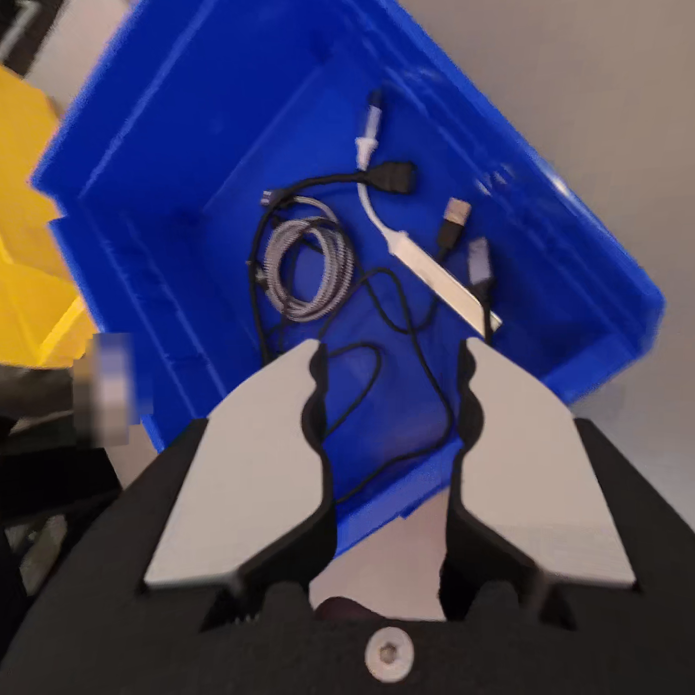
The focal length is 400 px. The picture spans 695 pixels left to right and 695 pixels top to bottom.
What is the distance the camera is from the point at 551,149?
0.730ft

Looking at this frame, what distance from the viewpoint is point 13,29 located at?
197.2cm

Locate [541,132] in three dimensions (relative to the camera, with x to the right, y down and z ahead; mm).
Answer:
(112, -120, 226)

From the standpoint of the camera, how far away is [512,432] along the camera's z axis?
8.3cm

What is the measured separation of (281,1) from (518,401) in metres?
0.286

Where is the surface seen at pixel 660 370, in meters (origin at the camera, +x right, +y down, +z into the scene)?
(0.161, 0.013, 0.188)

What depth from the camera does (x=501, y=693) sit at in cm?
4.1

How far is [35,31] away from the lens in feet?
6.487

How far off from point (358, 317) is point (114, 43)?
197 mm

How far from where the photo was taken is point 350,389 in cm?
27.9

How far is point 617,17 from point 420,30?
0.457 feet

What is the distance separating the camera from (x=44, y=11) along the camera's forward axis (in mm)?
1946

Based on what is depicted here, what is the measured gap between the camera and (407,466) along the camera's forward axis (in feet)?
0.829

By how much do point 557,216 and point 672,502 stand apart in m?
0.160

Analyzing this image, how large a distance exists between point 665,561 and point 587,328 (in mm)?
169

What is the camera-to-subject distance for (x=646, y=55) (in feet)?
0.660

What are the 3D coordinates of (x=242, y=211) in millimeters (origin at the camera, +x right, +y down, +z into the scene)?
(-78, -103, 336)

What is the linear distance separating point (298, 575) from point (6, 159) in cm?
42.6
